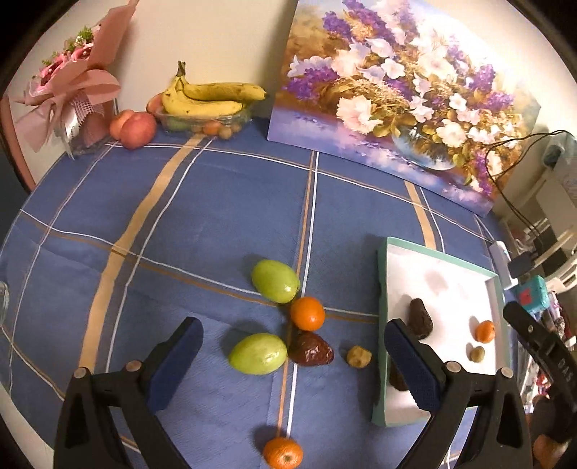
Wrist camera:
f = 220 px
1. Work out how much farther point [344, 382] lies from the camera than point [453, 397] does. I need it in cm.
~15.2 cm.
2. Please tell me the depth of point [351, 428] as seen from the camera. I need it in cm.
~17.3 cm.
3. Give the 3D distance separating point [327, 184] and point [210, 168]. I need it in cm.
~18.7 cm.
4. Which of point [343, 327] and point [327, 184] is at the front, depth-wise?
Point [343, 327].
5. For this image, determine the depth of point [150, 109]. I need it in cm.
~31.6 cm.
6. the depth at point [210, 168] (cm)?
~31.2 cm.
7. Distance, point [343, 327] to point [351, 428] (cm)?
~11.7 cm.
